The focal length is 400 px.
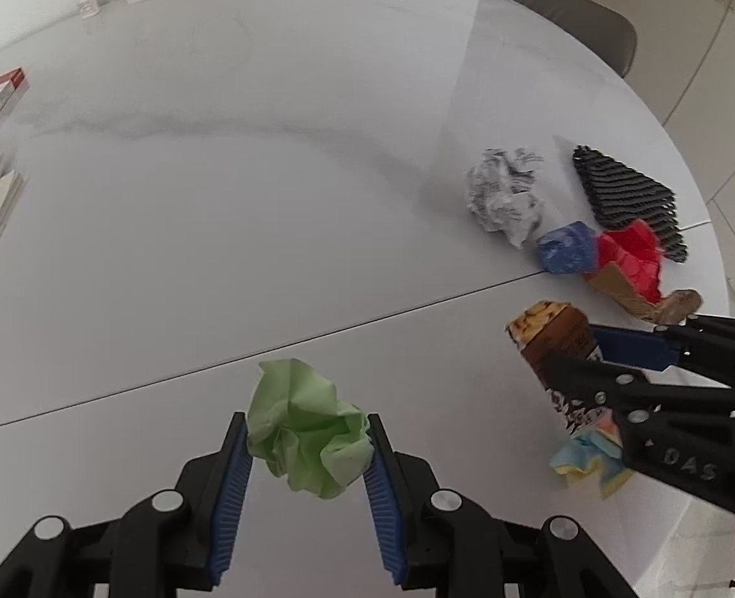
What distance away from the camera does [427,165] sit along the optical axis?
29.8 centimetres

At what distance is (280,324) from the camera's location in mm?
218

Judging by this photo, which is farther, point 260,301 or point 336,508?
point 260,301

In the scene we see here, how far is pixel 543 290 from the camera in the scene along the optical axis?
258 mm

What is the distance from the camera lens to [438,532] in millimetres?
68

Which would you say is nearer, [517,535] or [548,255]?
[517,535]

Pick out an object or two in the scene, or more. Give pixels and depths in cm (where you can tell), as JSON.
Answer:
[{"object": "crumpled green paper ball", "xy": [308, 429], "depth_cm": 9.9}, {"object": "white round table", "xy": [214, 204], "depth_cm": 25.3}, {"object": "grey chair", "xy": [556, 6]}]

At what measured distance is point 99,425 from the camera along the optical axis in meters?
0.173

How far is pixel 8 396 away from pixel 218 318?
0.504 ft

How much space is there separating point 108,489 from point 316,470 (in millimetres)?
145

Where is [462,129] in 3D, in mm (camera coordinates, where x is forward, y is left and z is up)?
(332, -90, 154)

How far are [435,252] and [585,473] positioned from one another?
16.4 centimetres

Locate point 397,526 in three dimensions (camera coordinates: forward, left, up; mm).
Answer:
(70, -7, -45)

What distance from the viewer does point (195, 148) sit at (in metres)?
0.278

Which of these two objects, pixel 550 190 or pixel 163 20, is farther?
pixel 163 20

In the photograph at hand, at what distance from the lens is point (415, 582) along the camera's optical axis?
0.060 meters

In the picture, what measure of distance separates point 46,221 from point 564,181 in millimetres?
440

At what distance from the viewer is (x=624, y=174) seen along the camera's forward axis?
322mm
